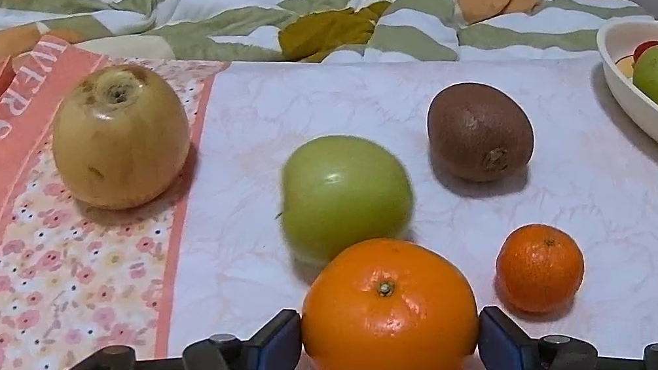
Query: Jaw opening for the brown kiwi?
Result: 51 millimeters
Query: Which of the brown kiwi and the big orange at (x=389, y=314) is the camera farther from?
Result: the brown kiwi
